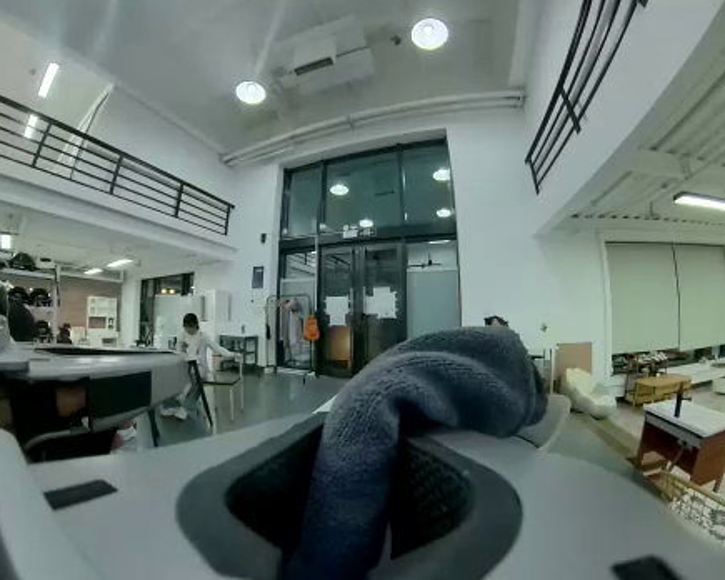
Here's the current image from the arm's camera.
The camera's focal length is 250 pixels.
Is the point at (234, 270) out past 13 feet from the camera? yes
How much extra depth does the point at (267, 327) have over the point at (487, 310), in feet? 3.6 feet
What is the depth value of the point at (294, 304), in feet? 14.3 feet
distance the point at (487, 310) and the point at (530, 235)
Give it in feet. 4.4 feet
